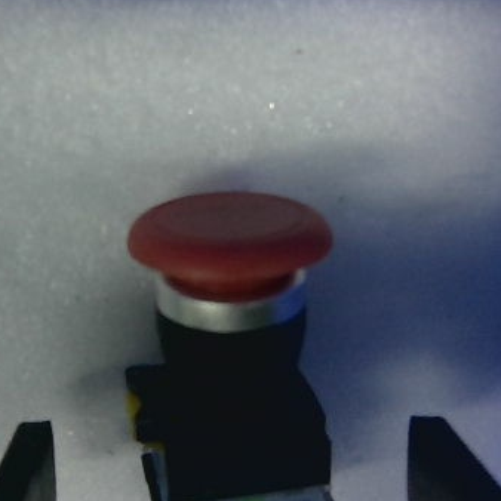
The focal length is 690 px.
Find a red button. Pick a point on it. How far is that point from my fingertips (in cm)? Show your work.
Where the fingertips would meet: at (227, 445), depth: about 16.0 cm
Red button: at (221, 245), depth: about 13.0 cm
Ahead = object depth - fingertip depth = 13.0 - 16.0 = -3.0 cm
Right of the fingertips: about -0.3 cm
Down from the fingertips: about -4.9 cm
Straight-line distance = sqrt(ahead^2 + right^2 + down^2) = sqrt((-3.0)^2 + (-0.3)^2 + (-4.9)^2) = 5.8 cm
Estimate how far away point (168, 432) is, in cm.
13.6
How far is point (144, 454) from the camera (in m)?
0.148
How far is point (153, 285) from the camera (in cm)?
15.8
